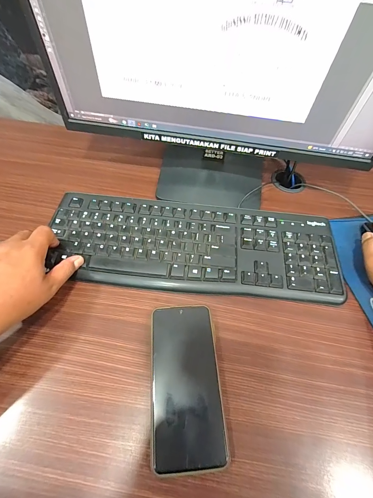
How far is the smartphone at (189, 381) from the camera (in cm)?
28.1
